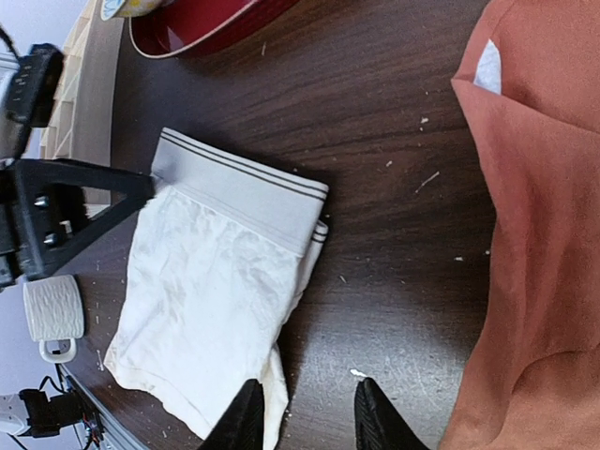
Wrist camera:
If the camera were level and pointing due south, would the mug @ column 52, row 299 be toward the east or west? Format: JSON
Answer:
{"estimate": "east"}
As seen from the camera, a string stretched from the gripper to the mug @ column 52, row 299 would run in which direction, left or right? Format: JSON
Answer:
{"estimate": "left"}
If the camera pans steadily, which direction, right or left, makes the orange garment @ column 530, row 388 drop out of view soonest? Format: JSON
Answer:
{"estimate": "left"}
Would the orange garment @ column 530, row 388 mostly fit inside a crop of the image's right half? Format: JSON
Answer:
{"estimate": "yes"}
